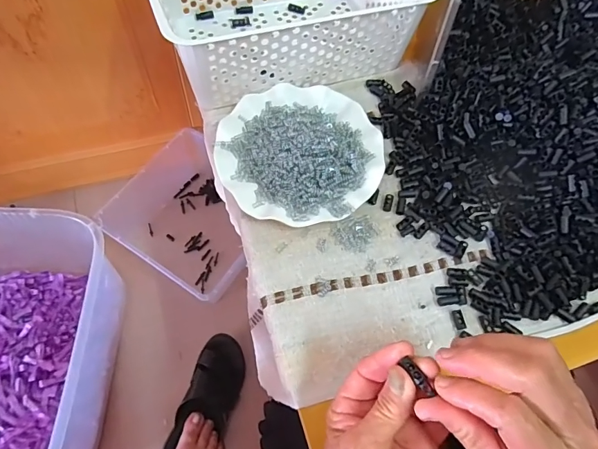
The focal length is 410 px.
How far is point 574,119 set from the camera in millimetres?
442

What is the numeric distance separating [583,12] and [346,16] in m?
0.32

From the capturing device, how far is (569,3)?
515 mm

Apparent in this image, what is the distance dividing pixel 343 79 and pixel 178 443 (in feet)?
2.18

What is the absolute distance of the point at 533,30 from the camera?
52.9 centimetres

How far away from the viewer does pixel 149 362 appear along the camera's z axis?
2.676 ft

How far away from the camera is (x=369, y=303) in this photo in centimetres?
39.9

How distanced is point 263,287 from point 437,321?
0.17 metres

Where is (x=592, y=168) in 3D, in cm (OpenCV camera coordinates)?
(30.9, -5.9, 43.4)

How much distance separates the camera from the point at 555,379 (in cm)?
23.1

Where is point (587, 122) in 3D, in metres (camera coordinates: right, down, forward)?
(0.309, -0.109, 0.441)

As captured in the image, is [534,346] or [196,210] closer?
[534,346]

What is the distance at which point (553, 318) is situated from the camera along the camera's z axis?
1.335 ft

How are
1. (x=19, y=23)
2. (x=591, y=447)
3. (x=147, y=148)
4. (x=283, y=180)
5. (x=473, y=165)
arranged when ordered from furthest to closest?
(x=147, y=148)
(x=19, y=23)
(x=473, y=165)
(x=283, y=180)
(x=591, y=447)

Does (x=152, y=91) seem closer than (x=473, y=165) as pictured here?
No

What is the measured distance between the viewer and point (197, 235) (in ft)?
3.09

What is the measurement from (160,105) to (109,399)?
1.923 ft

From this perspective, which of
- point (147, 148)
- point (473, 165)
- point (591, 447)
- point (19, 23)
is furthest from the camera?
point (147, 148)

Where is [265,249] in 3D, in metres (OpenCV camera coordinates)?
(-0.035, 0.026, 0.417)

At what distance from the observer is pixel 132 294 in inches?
33.69

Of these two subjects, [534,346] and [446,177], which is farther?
[446,177]

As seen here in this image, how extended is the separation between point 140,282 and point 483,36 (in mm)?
763

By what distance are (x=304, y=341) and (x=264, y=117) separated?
255mm
